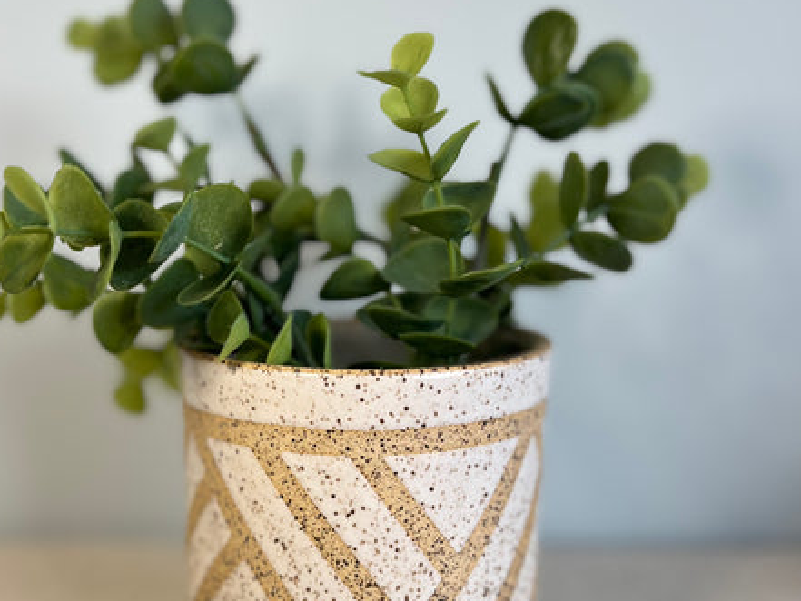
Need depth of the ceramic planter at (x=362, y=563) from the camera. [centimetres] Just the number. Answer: 41.7
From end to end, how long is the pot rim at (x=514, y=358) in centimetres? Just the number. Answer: 10.8
